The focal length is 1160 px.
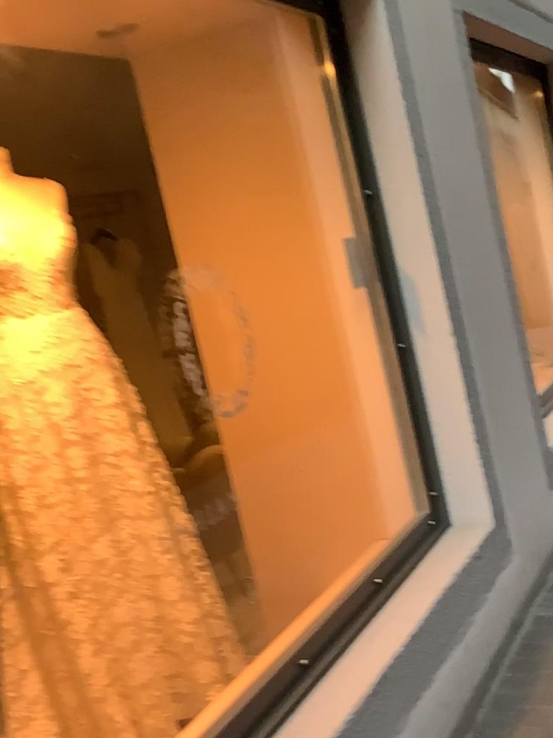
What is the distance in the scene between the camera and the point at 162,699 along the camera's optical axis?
3.22 m

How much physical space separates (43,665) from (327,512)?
3.26 ft

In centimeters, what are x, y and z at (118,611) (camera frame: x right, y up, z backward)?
(-43, -67, -321)

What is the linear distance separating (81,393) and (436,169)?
130cm

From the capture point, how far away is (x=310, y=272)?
3.62 m

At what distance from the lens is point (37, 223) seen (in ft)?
10.7

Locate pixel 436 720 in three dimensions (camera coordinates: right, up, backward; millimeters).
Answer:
(389, -860, -2791)

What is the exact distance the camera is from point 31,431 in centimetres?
321

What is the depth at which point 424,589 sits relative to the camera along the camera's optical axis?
3039mm

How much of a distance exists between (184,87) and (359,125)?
0.57m

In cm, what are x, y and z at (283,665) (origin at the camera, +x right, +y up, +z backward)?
(1, -69, -266)

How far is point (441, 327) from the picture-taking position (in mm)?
3546

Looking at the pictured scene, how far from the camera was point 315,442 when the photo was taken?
370 cm

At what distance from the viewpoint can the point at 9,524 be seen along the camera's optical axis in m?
3.26

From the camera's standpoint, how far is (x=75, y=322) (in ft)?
10.7
